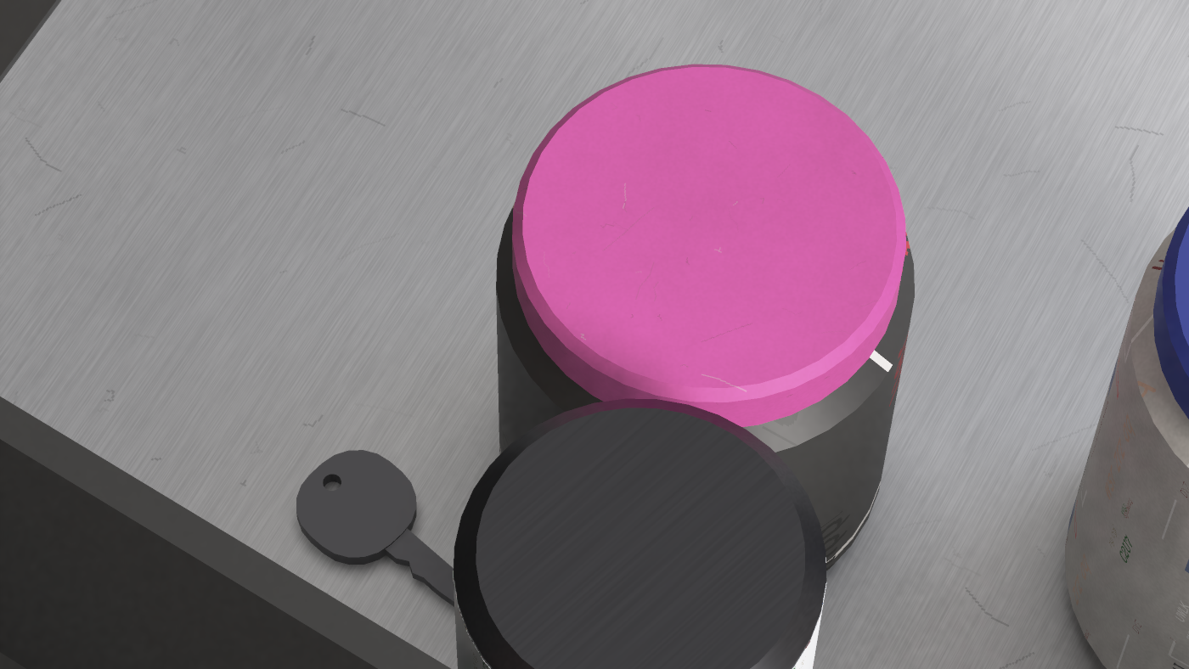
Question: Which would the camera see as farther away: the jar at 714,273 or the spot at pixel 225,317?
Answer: The spot at pixel 225,317

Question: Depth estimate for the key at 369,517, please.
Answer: 75.7 cm

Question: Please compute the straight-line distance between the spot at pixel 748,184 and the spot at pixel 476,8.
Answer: 15.6 cm

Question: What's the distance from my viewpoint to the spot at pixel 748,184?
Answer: 68.9 cm

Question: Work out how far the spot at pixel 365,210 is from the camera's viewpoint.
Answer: 79.9 cm

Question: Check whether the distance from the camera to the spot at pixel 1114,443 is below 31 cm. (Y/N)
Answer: N

